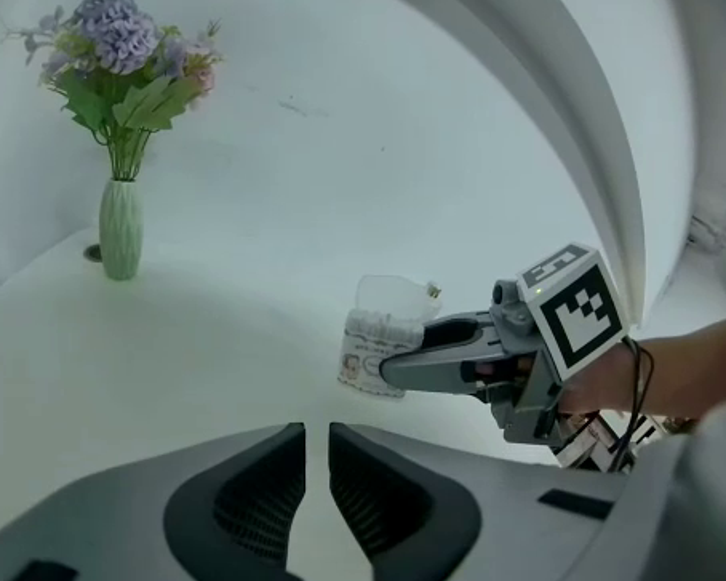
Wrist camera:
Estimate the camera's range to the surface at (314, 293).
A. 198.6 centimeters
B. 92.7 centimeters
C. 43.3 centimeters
C. 43.3 centimeters
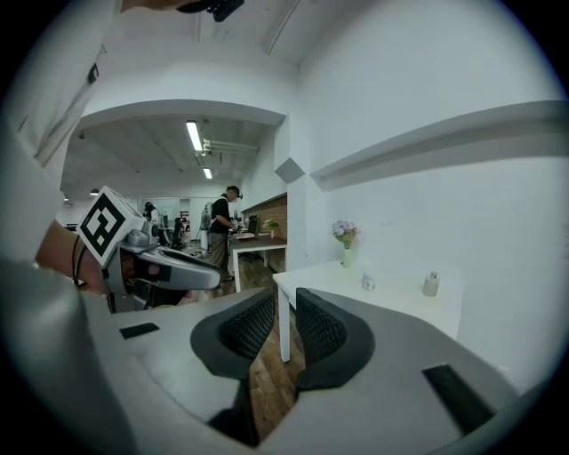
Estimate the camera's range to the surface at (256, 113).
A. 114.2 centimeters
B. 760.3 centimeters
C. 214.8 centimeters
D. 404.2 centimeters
A. 114.2 centimeters
